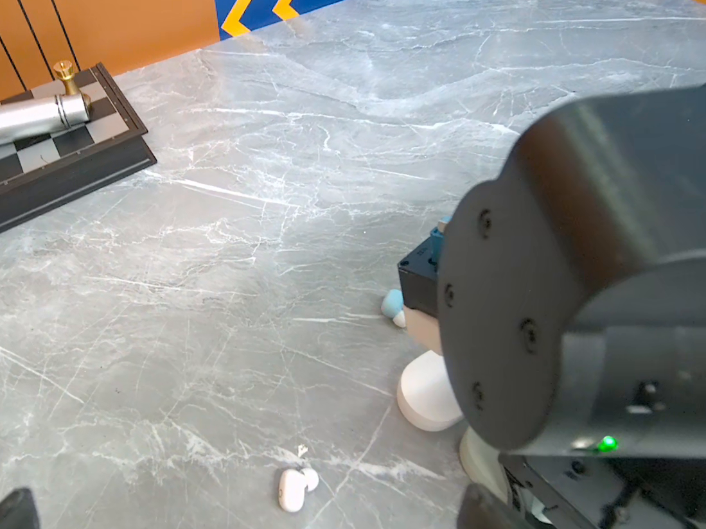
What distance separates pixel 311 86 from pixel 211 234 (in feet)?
0.790

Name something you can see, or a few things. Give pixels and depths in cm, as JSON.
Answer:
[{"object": "white earbuds", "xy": [293, 486], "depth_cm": 25.3}]

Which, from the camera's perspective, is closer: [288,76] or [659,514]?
[659,514]

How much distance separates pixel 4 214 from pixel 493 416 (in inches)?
17.13

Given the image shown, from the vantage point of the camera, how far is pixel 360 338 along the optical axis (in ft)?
1.082

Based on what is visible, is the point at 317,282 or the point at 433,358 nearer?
the point at 433,358

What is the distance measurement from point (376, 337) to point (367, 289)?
1.58 inches

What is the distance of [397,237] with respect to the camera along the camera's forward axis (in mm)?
391

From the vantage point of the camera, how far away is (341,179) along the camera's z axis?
42.9 centimetres

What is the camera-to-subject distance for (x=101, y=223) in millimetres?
368

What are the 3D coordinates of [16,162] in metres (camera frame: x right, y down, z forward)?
(-0.319, -0.092, 0.353)

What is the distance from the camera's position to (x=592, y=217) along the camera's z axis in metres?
0.079

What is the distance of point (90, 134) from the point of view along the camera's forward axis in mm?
385

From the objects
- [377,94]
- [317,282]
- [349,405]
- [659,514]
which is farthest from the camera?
[377,94]

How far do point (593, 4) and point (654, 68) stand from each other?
150mm

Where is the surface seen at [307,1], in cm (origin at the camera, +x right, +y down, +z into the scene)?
(-7.2, -37.4, 65.8)

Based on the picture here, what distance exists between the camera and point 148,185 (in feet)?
1.322

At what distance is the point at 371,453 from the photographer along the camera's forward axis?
0.929 feet
